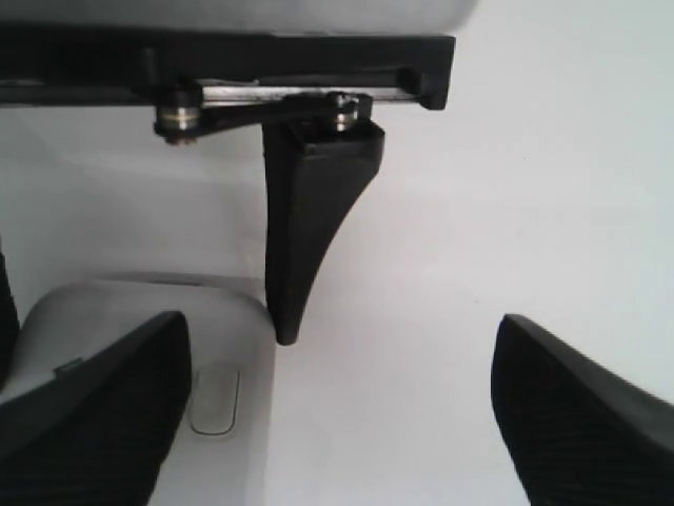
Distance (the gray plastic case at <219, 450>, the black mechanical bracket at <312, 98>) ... 9.4 centimeters
